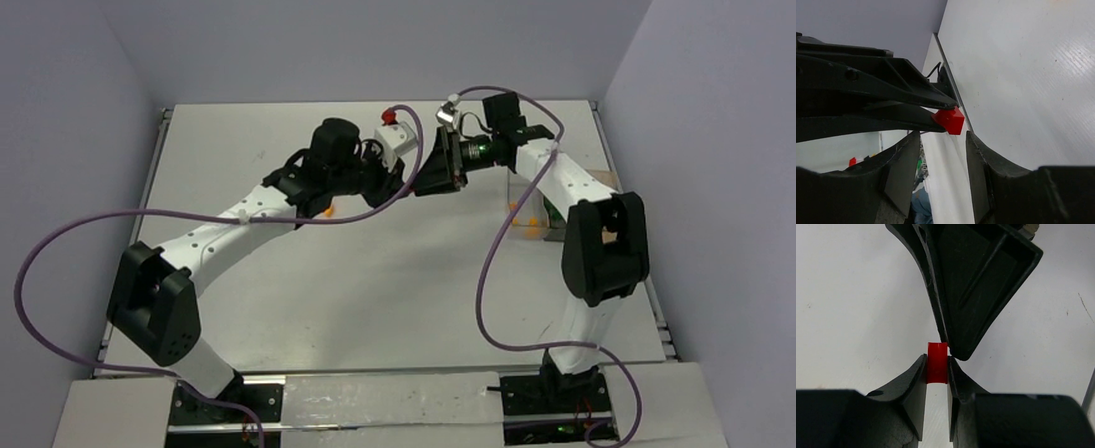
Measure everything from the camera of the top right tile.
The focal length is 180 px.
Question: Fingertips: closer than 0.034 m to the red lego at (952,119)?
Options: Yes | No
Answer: Yes

